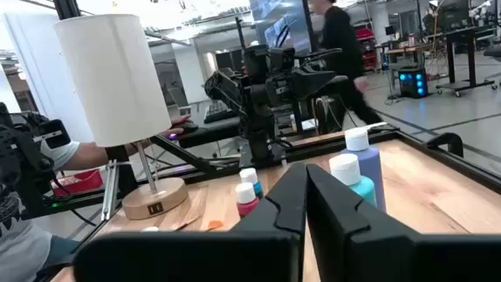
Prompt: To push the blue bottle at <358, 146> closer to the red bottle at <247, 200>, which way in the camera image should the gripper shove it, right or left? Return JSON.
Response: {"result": "left"}

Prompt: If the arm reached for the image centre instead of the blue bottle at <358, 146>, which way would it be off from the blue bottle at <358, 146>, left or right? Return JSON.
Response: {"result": "left"}

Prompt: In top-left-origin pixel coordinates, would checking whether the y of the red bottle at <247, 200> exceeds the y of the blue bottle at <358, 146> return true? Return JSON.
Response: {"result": "yes"}

